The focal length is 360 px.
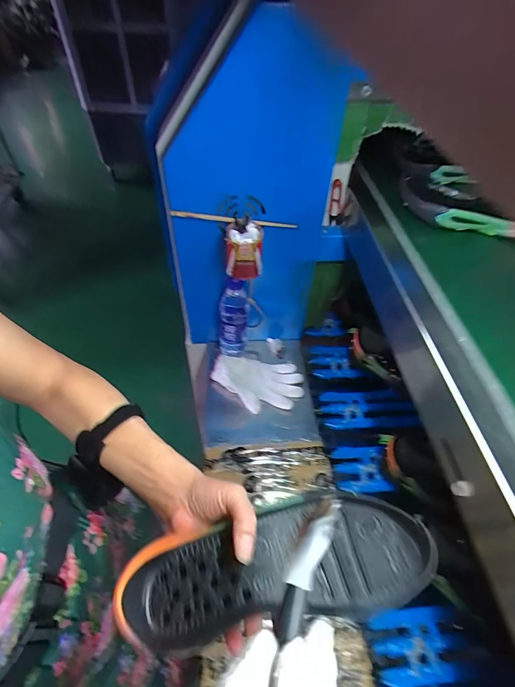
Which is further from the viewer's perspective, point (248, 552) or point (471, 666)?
point (471, 666)

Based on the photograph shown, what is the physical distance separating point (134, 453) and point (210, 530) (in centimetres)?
11.6

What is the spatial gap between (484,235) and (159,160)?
55.2 centimetres

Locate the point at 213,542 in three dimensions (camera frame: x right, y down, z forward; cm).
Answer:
(-3.9, 17.7, 31.8)

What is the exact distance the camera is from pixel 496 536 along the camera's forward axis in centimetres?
57.9

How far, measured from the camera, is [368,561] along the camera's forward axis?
11.85 inches

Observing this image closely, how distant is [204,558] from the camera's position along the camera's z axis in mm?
312

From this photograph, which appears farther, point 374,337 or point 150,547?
point 374,337

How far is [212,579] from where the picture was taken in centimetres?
30.2

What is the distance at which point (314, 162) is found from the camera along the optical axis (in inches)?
19.24

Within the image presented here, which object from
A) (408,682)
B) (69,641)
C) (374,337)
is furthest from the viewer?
(374,337)

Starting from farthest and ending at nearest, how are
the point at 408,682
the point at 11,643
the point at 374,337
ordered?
the point at 374,337, the point at 408,682, the point at 11,643

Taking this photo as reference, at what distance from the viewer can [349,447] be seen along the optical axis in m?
0.762

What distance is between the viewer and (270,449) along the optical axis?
2.349 feet

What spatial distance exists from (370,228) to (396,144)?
6.10 inches

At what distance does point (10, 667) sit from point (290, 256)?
702 mm

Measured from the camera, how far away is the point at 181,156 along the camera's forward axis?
2.983 ft

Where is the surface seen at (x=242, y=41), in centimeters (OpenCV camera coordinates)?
(-2.1, -42.8, 50.4)

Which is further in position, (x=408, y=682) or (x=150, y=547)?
(x=408, y=682)

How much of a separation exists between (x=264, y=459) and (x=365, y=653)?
0.322 meters

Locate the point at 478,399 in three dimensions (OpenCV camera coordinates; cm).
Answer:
(22.4, 5.7, 36.1)

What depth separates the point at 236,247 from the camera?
61.7 cm
